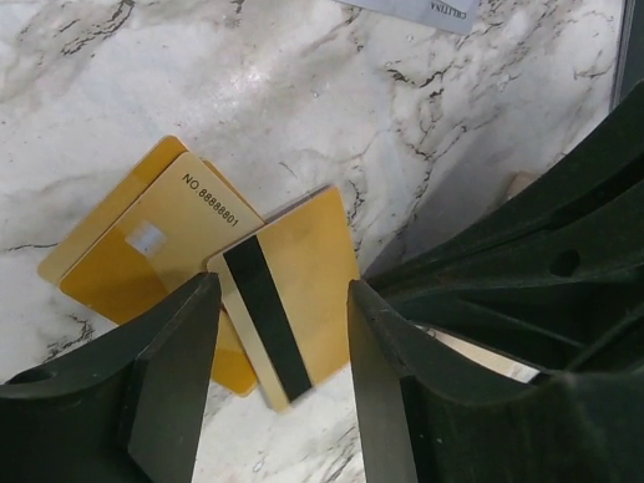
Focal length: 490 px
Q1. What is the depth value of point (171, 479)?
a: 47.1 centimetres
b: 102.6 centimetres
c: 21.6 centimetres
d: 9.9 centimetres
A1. d

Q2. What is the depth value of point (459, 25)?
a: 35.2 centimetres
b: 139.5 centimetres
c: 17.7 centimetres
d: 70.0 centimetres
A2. c

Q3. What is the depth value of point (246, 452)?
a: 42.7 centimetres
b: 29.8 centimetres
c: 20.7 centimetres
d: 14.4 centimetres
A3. c

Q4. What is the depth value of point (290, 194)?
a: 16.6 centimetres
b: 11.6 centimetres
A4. a

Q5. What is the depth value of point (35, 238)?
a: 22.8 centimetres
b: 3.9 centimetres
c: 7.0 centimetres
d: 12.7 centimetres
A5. d

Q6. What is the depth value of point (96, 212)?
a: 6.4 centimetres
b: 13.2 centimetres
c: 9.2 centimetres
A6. b

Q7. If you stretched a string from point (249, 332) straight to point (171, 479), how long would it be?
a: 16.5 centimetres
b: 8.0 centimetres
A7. b

